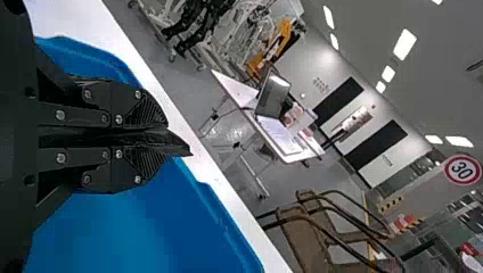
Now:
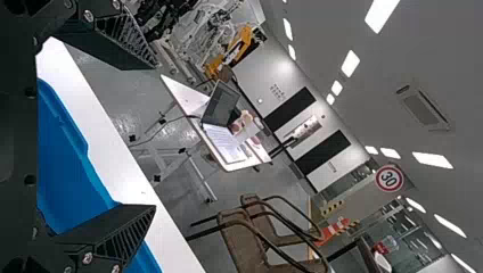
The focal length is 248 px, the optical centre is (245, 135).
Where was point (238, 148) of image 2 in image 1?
[293, 140]
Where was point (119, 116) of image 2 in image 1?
hidden
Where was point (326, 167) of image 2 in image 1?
[380, 161]
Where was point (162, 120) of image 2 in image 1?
[214, 115]
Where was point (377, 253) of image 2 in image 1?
[464, 254]
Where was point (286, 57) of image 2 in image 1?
[328, 47]
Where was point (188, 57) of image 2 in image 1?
[229, 57]
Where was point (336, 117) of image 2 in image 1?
[389, 106]
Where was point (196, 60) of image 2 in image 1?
[237, 60]
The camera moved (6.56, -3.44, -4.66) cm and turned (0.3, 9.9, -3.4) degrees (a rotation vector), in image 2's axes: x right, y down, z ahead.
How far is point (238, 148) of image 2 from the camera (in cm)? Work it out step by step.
Same point in image 1: (293, 140)
Lens distortion: small
With the camera's turn undone = (293, 140) rotated by (-0.3, -9.9, 3.4) degrees = (249, 143)
Parallax in x = 249 - 238 = 11 px
Pixels from centre = 249 - 245 = 4 px
Depth = (focal length * move right - pixels from centre * move ahead) / parallax = (248 * 6.56 - 4 * (-4.66)) / 11 = (1626.88 - (-18.64)) / 11 = 1645.52 / 11 = 149.6 cm
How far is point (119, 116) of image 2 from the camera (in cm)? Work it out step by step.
Same point in image 1: hidden, so can't triangulate
Depth ~ 208.8 cm
